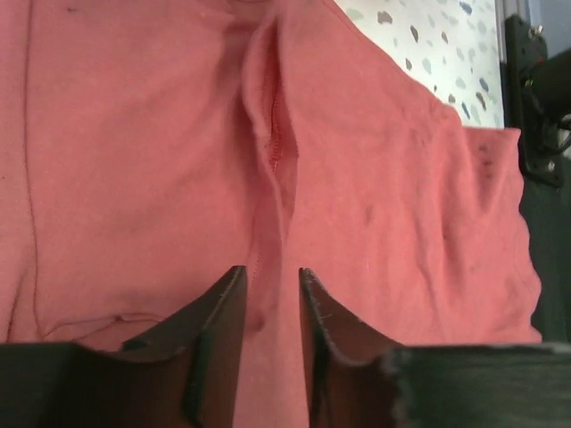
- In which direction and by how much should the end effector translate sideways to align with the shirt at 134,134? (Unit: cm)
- left 6.8 cm
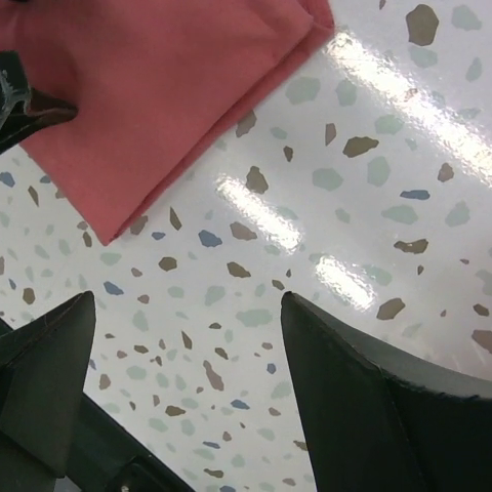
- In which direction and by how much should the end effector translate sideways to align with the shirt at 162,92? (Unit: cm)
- left 1.8 cm
